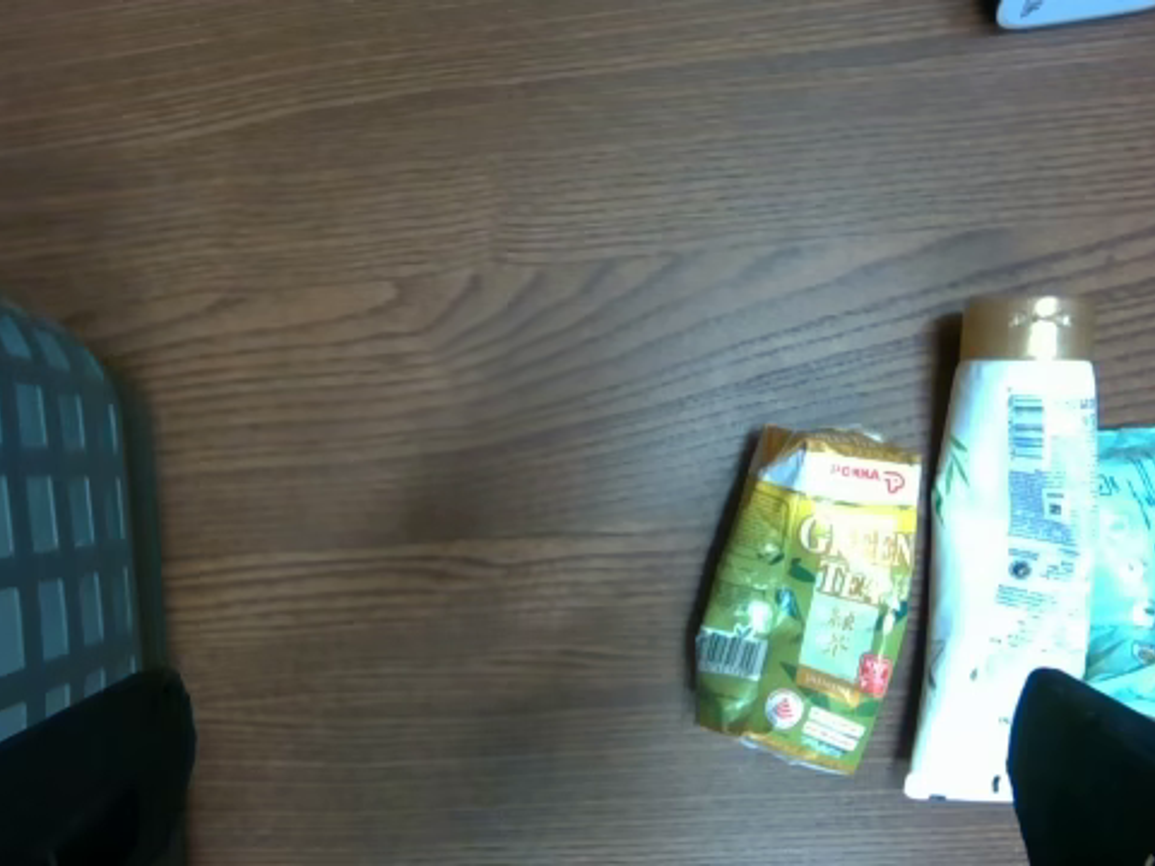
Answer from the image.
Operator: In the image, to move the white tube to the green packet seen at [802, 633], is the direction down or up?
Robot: down
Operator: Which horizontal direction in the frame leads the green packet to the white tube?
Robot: right
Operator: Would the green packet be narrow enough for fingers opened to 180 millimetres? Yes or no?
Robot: yes
